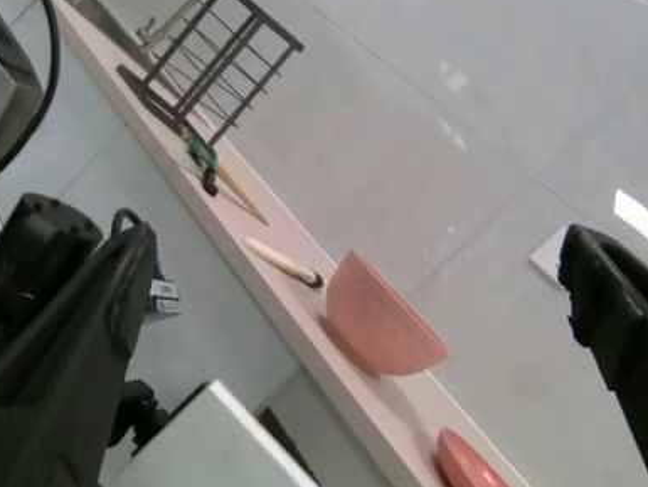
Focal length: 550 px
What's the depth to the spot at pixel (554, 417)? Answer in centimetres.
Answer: 91.2 centimetres.
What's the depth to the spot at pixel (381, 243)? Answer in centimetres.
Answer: 116.7 centimetres.
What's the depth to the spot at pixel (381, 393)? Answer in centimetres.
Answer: 49.8 centimetres.
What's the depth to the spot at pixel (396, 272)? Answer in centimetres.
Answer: 112.7 centimetres.
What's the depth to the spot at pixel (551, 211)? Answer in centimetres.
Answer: 103.7 centimetres.
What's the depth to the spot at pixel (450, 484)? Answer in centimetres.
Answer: 43.9 centimetres.
